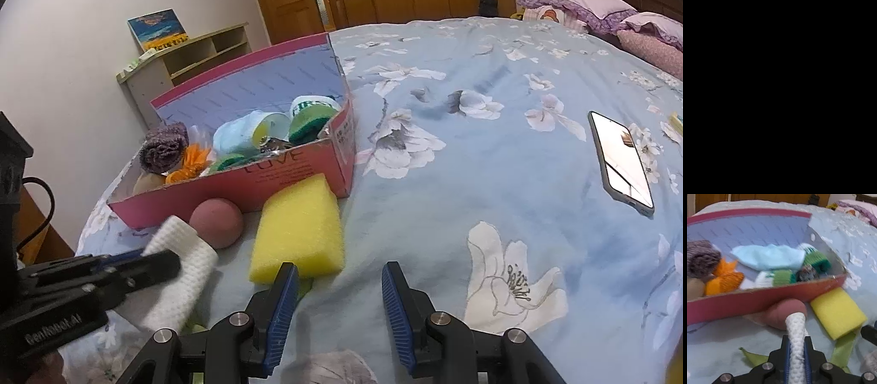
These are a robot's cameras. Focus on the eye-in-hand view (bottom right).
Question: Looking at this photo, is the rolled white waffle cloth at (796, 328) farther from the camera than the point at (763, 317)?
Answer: No.

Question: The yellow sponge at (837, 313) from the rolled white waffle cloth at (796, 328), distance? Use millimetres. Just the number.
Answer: 85

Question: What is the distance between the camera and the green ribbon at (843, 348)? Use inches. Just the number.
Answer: 6.0

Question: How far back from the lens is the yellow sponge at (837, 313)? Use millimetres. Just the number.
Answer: 169

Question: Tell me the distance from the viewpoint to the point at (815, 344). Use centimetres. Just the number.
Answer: 15.6

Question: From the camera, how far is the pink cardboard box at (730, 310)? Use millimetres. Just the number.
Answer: 156

